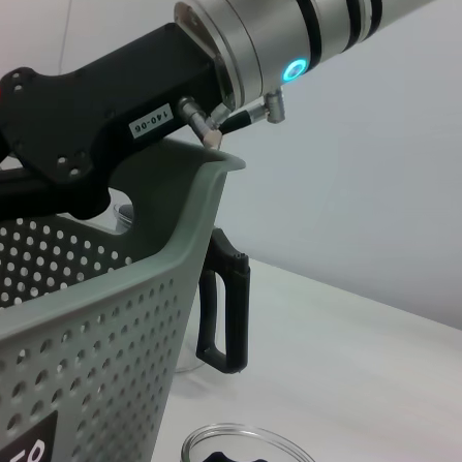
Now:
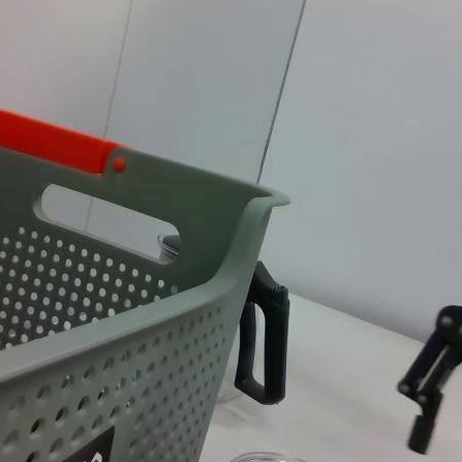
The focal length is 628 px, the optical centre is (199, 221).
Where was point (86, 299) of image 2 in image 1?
[37, 273]
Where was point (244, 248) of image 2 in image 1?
[196, 216]
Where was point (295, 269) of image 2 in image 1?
[257, 235]
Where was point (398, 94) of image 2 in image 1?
[357, 55]
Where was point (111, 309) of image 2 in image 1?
[63, 283]
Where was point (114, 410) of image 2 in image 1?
[56, 394]
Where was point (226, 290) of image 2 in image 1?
[179, 261]
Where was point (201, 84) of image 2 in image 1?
hidden
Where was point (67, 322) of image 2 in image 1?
[18, 298]
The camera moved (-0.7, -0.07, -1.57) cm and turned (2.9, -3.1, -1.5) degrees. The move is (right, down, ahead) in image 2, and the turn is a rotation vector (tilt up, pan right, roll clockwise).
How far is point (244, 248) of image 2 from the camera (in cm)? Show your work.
Same point in image 1: (196, 216)
Lens distortion: small
Corrected for the turn = (196, 216) rotated by (-2.9, 3.1, 1.5) degrees = (230, 248)
Shift in x = 230 - 244 = -14 px
Pixels from centre = 230 - 199 = 31 px
Depth = (focal length * move right - pixels from centre * move ahead) / shift = (628 * (-0.7) - 31 * (-1.57)) / (-14) = (-439.6 - (-48.67)) / (-14) = -390.93 / (-14) = 27.9 cm
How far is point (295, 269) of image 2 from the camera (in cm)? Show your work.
Same point in image 1: (257, 235)
Lens distortion: small
Corrected for the turn = (257, 235) rotated by (-2.9, 3.1, 1.5) degrees = (291, 269)
Shift in x = 291 - 295 = -4 px, too small to triangulate
Estimated depth ≈ 94.0 cm
